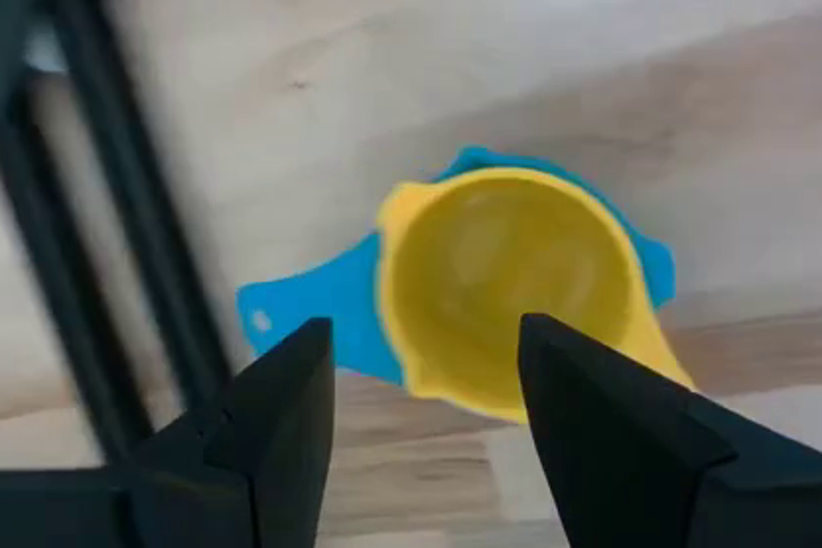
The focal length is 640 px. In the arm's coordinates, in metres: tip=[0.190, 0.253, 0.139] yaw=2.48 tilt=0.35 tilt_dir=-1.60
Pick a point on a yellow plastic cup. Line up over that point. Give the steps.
Yellow plastic cup: pixel (507, 247)
Where the gripper would land: (470, 262)
Offset right in the picture ≈ 0.013 m
Offset up in the picture ≈ 0.006 m
Picture right, in the arm's axes = (cos(yaw), sin(yaw)) = (cos(2.48), sin(2.48)) = (-0.789, 0.614)
Picture up, in the arm's axes = (-sin(yaw), cos(yaw)) = (-0.614, -0.789)
Move = offset right × picture right + offset up × picture up = 0.013 × (-0.789, 0.614) + 0.006 × (-0.614, -0.789) = (-0.014, 0.003) m
Goal = tip + move = (0.190, 0.253) + (-0.014, 0.003) = (0.176, 0.256) m
Distance to move = √((-0.014)² + 0.003²) = 0.014 m
Lined up before the move (within 0.02 m)? 0.014 < 0.02, so yes
